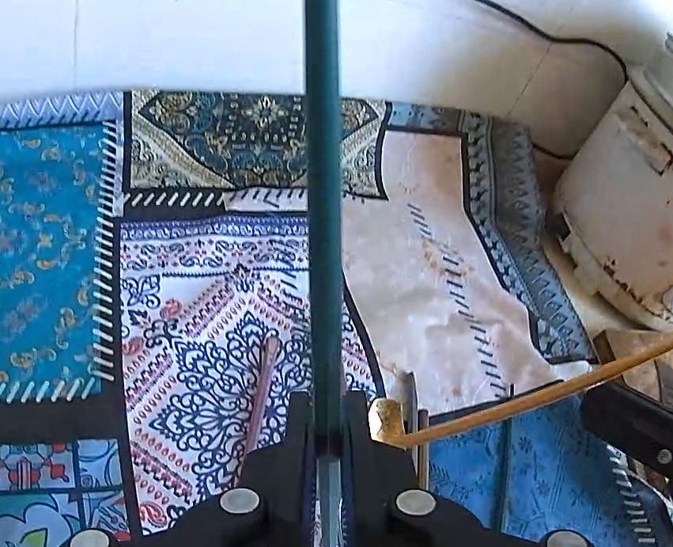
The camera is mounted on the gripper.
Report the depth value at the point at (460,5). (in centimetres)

38.4 centimetres.

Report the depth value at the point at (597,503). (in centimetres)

32.2 centimetres.

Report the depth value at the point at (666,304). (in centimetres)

42.0 centimetres.

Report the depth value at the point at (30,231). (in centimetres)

32.0 centimetres.

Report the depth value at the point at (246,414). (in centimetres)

29.2 centimetres.

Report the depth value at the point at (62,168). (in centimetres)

36.9 centimetres.

